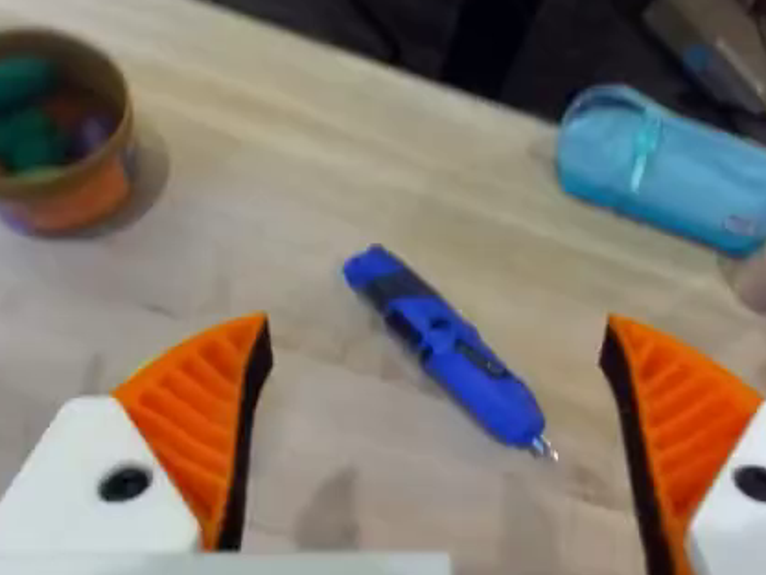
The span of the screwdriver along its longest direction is 22.6 cm.
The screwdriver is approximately 5.0 cm in width.
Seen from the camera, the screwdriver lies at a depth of 50.6 cm.
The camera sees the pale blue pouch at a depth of 60.7 cm.
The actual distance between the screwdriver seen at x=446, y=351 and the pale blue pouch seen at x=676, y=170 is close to 28.0 cm.
